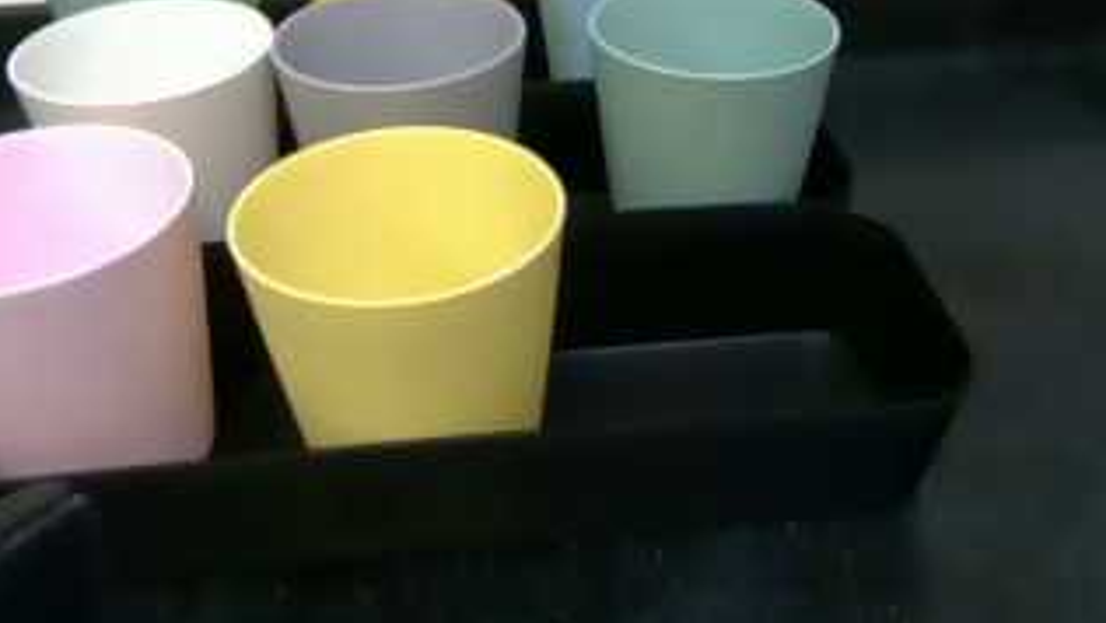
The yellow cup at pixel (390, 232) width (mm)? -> ~66 millimeters
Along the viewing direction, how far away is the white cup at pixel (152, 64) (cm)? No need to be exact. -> ~36 centimeters
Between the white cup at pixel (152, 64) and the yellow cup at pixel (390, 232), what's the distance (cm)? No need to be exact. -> ~12 centimeters
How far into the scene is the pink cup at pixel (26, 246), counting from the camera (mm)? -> ~289 millimeters
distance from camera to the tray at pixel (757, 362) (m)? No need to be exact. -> ~0.34 meters
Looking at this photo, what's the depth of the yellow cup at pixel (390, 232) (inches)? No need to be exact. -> ~12 inches
